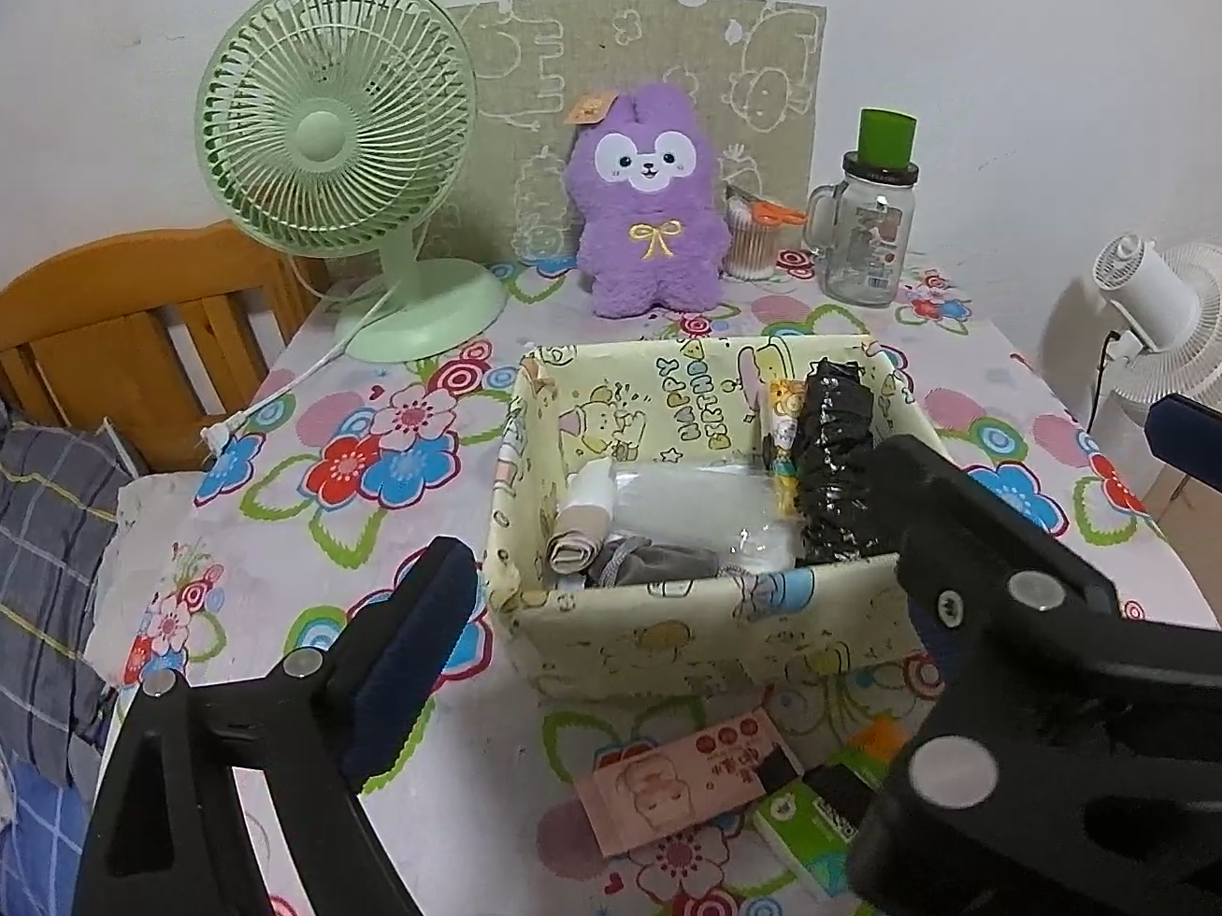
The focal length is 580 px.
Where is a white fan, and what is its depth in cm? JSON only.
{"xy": [1169, 331], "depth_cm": 56.5}
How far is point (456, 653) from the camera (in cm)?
25.3
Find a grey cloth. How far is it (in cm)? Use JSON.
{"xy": [654, 565], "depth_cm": 24.4}
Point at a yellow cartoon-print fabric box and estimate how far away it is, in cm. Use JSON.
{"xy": [682, 630], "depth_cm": 18.8}
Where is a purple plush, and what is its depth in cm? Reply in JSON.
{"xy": [647, 200], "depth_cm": 47.9}
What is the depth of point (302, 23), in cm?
25.3
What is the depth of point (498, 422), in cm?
39.8
